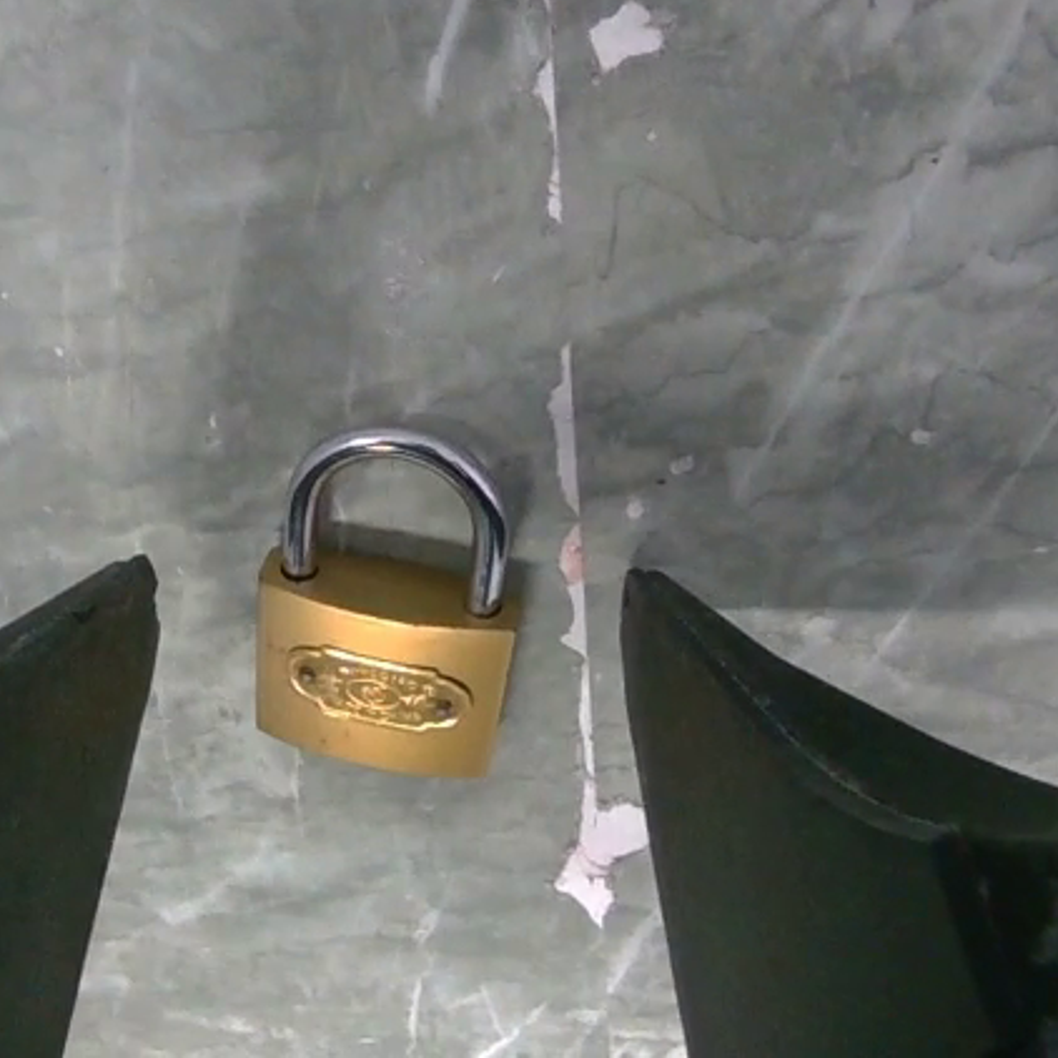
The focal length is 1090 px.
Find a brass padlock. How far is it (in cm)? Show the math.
Location: (387, 633)
Edges: (262, 575), (518, 622)
Apparent span = sqrt((518 - 262)**2 + (622 - 575)**2) = 260 px
Actual span ~ 3.7 cm
Distance = focal length * actual span / apparent span = 1090 * 3.7 / 260 = 15.5 cm
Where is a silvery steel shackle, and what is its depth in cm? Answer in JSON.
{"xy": [357, 445], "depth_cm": 14.7}
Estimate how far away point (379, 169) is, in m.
0.13
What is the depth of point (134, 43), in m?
0.12
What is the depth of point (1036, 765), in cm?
15.7
